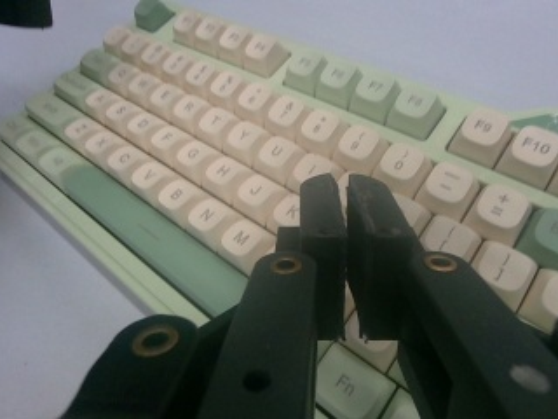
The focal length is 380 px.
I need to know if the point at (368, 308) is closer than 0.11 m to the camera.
Yes.

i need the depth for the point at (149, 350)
0.060 m.

